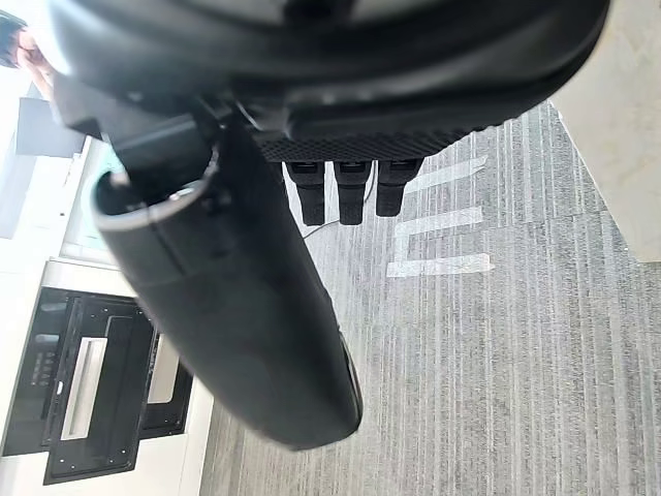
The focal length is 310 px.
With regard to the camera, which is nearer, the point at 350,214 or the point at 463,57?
the point at 463,57

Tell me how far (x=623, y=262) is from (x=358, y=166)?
2.290 feet

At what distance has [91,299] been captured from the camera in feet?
4.238

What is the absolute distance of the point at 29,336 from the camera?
114.6cm

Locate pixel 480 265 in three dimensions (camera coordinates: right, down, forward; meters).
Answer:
(0.362, 0.026, 0.775)

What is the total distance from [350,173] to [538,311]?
703mm

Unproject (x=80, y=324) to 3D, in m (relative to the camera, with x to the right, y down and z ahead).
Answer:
(-1.022, 0.280, 1.247)

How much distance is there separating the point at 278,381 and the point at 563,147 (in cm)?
86.0

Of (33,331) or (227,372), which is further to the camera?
(33,331)

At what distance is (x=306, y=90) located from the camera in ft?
0.156

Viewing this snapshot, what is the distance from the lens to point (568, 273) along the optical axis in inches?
25.04

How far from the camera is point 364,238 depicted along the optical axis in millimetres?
1091

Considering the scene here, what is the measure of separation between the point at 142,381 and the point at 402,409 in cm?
89.3

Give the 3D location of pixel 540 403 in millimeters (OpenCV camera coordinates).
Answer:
(413, 299, 625)

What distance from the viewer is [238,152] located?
2.08 inches

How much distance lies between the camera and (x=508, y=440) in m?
0.651

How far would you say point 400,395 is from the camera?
2.808 feet

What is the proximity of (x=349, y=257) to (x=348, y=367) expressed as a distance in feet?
3.429

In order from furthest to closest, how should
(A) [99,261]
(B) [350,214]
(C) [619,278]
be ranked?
1. (A) [99,261]
2. (C) [619,278]
3. (B) [350,214]

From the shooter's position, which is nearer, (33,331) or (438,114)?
(438,114)

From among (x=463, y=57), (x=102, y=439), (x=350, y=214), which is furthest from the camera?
(x=102, y=439)

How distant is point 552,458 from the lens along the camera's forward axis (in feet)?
1.940

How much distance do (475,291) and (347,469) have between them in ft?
2.109
